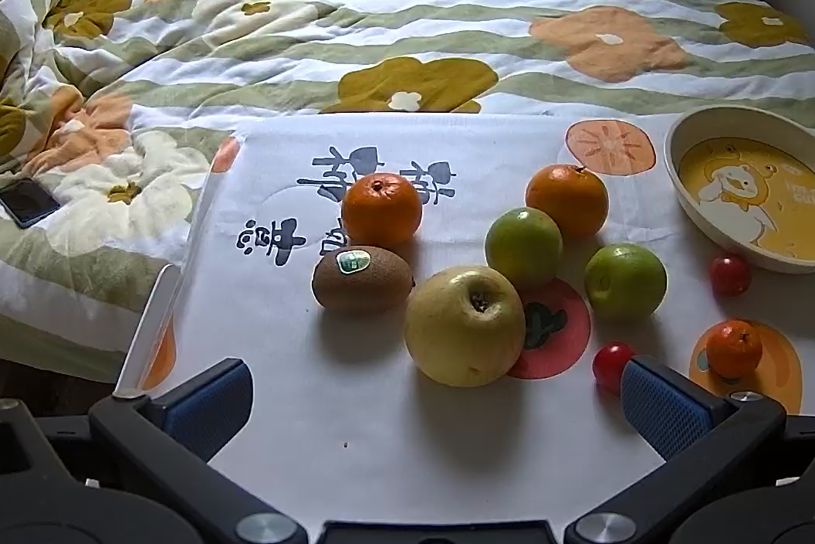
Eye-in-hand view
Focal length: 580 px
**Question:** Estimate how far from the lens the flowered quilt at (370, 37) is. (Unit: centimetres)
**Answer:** approx. 103.5 cm

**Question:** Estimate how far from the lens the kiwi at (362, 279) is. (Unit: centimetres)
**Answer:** approx. 36.2 cm

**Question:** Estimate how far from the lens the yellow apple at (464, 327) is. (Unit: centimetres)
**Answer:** approx. 31.1 cm

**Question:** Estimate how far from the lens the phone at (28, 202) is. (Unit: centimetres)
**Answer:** approx. 74.9 cm

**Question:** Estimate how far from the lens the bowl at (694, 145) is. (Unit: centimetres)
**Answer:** approx. 48.6 cm

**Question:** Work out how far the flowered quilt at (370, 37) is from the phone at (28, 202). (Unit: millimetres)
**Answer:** approx. 678 mm

